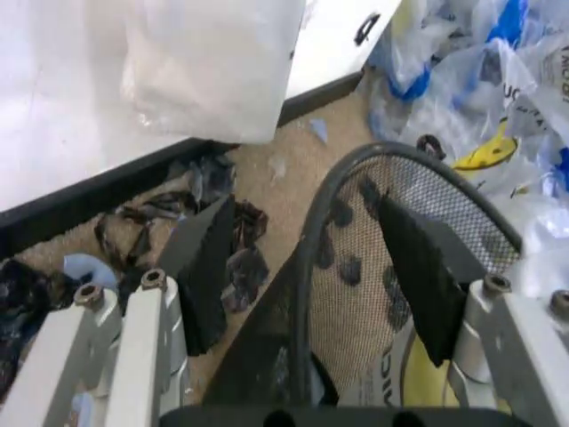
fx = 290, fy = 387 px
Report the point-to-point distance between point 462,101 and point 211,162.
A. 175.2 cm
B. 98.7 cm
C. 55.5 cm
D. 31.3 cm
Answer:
C. 55.5 cm
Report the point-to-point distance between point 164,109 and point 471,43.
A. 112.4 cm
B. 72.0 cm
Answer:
B. 72.0 cm
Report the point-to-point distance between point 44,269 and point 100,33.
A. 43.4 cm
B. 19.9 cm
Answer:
B. 19.9 cm
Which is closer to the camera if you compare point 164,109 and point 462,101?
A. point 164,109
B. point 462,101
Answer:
A. point 164,109
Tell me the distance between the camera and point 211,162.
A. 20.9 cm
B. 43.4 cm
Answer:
B. 43.4 cm
